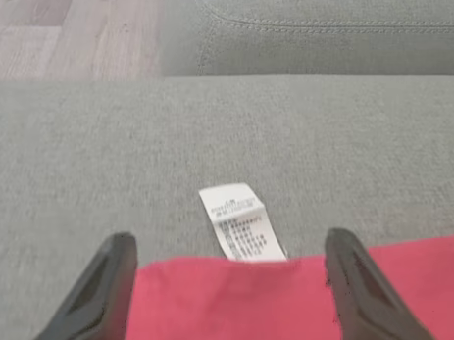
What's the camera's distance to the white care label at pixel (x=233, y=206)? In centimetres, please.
23.6 cm.
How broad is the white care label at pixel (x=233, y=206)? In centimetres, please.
2.7 cm.
